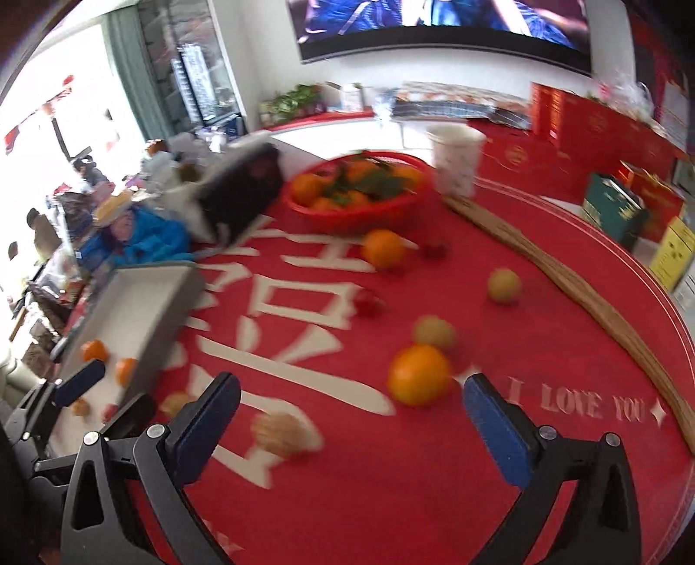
depth from camera for the spot at pixel (489, 496)
Answer in cm.
10.8 centimetres
depth from camera for the spot at pixel (355, 417)
Answer in cm.
16.1 centimetres
depth from camera for the spot at pixel (474, 328)
Answer in cm.
18.6 centimetres
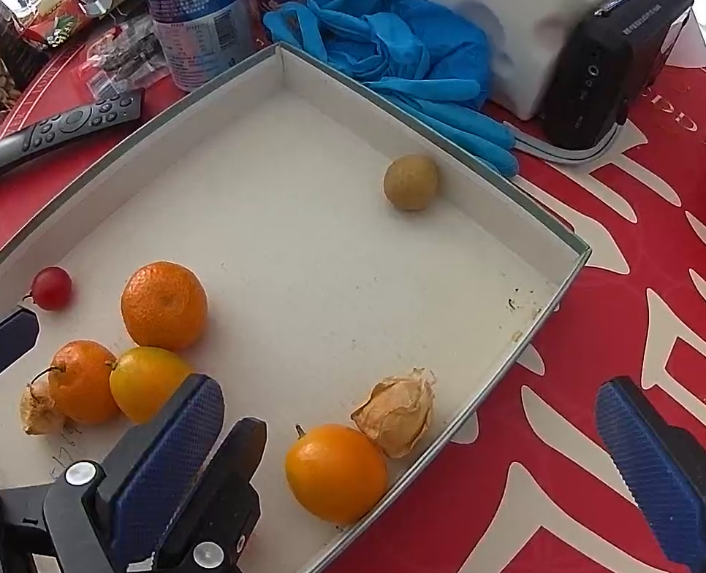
depth from camera for the spot at pixel (358, 288)
Answer in cm.
20.1 centimetres
depth from camera for the spot at pixel (511, 321)
Answer in cm.
19.1 centimetres
depth from camera for the spot at pixel (187, 368)
Answer in cm.
16.5 centimetres
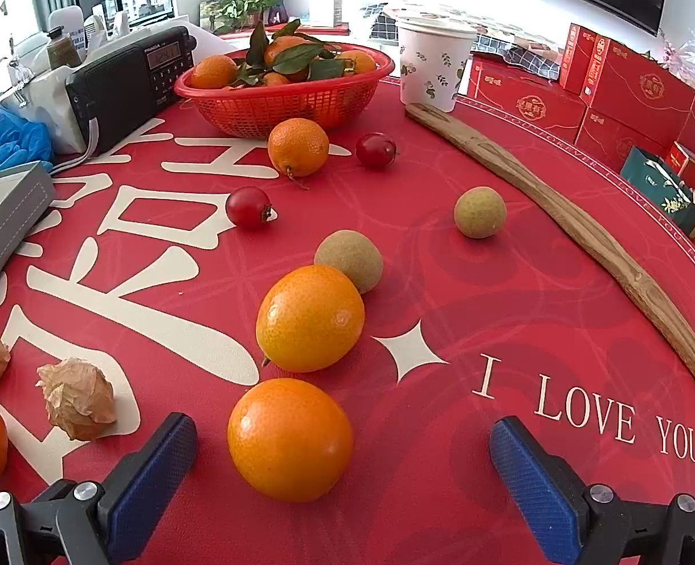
depth from camera for the spot at pixel (552, 484)
Answer in cm.
6.5 centimetres
depth from camera for the spot at pixel (241, 556)
Answer in cm.
8.0 centimetres
depth from camera for the spot at pixel (524, 393)
Answer in cm.
11.8 centimetres
